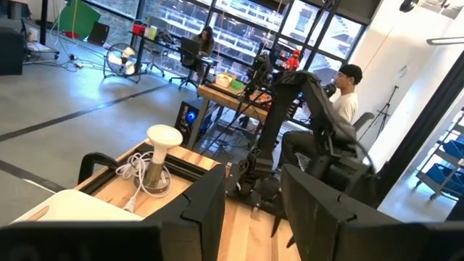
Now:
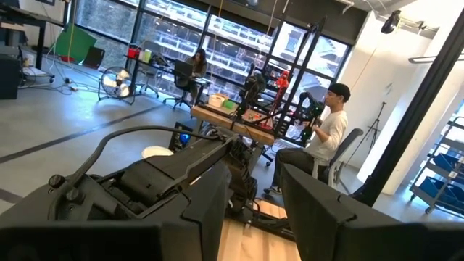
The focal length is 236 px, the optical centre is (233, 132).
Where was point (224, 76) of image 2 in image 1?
[231, 55]
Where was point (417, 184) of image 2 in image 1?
[424, 171]
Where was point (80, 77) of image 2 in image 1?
[84, 54]
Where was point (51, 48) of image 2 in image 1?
[54, 23]
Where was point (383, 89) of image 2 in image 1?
[396, 72]
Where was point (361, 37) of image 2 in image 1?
[377, 16]
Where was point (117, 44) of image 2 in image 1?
[122, 20]
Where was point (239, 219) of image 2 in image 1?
[247, 202]
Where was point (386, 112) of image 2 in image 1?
[397, 96]
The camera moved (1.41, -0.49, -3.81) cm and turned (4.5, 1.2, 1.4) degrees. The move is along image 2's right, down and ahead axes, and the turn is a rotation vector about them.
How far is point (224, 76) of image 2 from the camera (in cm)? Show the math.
In image 1: (231, 55)
Lens distortion: small
Corrected for the turn = (231, 55) rotated by (-4.5, -1.2, -1.4) degrees = (225, 75)
Disparity in x = 225 - 224 = 1 px, too small to triangulate
Depth by eye: about 455.3 cm
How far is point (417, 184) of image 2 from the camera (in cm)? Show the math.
In image 1: (424, 171)
Lens distortion: small
Corrected for the turn = (424, 171) rotated by (-4.5, -1.2, -1.4) degrees = (420, 185)
Disparity in x = 420 - 417 = 3 px, too small to triangulate
Depth by eye: about 397.4 cm
